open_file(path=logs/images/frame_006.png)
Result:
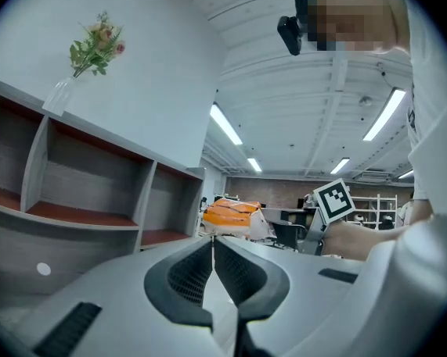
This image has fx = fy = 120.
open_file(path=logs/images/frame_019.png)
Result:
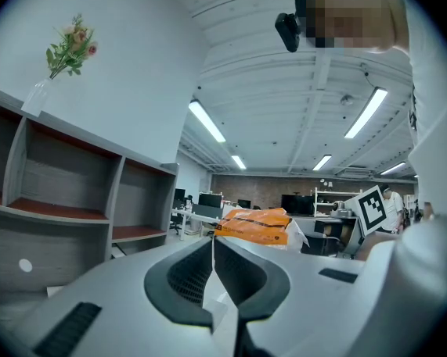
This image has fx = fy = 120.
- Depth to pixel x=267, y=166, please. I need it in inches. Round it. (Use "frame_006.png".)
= 173
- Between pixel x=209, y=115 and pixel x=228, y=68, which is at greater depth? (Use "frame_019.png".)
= pixel x=209, y=115
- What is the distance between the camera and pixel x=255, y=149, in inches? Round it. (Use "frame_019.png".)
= 140
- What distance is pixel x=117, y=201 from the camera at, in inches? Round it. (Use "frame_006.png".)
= 12
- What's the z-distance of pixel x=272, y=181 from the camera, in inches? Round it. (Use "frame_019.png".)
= 183
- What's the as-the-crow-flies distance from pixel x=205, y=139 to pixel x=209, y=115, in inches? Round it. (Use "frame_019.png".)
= 64
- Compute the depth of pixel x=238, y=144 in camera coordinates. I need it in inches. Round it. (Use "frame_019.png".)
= 137
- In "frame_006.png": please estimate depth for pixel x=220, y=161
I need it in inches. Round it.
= 177
